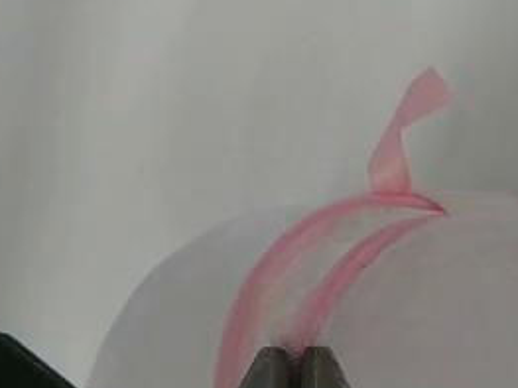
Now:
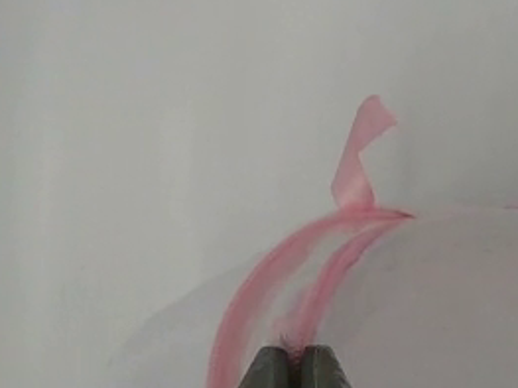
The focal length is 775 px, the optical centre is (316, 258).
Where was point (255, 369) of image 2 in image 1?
on the gripper
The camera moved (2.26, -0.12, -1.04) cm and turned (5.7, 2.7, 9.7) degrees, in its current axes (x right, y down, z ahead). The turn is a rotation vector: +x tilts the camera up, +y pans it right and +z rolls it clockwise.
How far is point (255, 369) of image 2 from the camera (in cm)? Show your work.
In image 1: it moves with the camera, so can't triangulate
Depth by eye ≈ 13.3 cm
